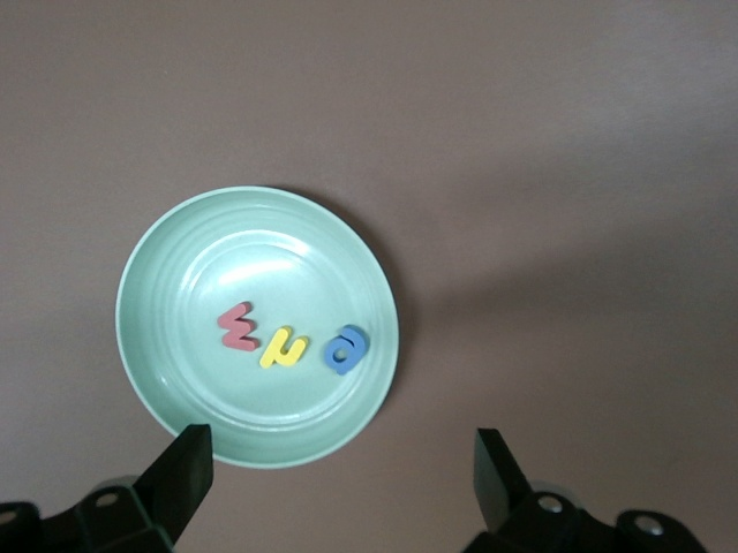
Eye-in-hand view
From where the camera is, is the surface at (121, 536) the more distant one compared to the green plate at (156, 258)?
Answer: No.
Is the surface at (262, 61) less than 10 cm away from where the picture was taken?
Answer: No.
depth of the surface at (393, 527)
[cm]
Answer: 34.9 cm.
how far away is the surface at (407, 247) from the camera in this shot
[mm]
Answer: 313 mm.
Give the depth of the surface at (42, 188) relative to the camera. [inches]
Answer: 13.0 in.
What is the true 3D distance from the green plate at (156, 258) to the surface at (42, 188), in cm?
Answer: 11.0 cm.
